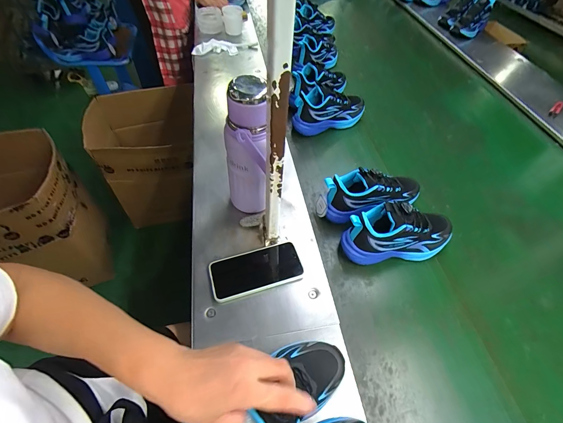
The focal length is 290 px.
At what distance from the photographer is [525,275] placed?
0.580 m

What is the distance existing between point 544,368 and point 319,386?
0.402 metres

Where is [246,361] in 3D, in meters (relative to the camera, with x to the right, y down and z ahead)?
(-0.034, 0.146, 0.278)

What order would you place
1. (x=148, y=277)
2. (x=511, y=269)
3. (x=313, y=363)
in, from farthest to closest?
(x=148, y=277)
(x=511, y=269)
(x=313, y=363)

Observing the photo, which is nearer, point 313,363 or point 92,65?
point 313,363

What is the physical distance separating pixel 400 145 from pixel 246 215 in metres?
0.474

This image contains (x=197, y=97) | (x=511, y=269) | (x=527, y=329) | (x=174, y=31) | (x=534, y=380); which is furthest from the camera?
(x=174, y=31)

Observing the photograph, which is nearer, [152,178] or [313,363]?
[313,363]

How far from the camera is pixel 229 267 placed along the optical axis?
0.513 m

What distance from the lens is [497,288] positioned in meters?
0.560

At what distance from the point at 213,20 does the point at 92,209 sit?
0.869 metres

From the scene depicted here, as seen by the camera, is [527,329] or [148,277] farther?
[148,277]

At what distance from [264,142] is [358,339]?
36.2 cm

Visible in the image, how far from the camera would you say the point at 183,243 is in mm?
1378

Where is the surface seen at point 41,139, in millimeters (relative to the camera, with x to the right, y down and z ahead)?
(-792, -238, 943)

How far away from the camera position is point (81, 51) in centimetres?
103.9

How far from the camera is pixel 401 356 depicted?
1.549 feet

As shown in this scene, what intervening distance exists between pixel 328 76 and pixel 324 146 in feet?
0.700

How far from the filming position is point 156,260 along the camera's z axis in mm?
1367

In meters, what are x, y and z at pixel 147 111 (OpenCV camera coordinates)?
(-0.576, -0.427, 1.222)

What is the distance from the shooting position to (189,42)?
3.960 ft

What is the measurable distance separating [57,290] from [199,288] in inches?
9.04

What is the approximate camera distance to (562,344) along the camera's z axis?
49.8 cm
